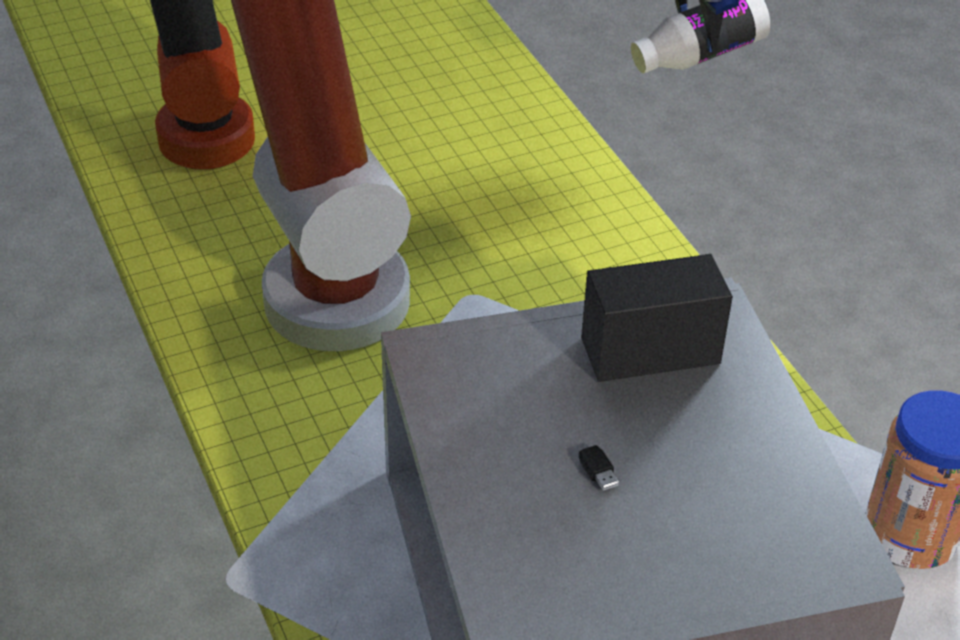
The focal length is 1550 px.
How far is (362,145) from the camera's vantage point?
4.290 feet

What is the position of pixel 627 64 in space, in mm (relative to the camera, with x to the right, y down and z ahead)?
(317, -549, 3342)

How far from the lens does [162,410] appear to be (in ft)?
8.464

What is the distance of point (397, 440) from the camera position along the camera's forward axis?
4.104 ft

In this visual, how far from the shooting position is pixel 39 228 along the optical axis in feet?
9.556

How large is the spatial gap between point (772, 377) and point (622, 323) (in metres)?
0.131

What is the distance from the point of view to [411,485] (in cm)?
126.7

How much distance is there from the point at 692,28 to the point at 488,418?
0.481m

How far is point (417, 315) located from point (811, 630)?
54.4 centimetres

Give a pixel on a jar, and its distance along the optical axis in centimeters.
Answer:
[920, 483], 116.3 centimeters

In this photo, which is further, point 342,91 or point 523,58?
point 523,58

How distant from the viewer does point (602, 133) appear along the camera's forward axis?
3160 millimetres

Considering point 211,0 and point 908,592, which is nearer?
point 908,592

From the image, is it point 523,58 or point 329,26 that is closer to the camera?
point 329,26

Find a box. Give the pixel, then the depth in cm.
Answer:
(655, 317), 111.6 cm

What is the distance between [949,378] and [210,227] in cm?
157.8

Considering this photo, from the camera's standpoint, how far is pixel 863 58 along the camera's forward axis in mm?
3374

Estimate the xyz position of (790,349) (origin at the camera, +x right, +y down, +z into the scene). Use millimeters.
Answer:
(542, 51, 2712)

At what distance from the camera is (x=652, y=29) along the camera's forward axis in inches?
135.55
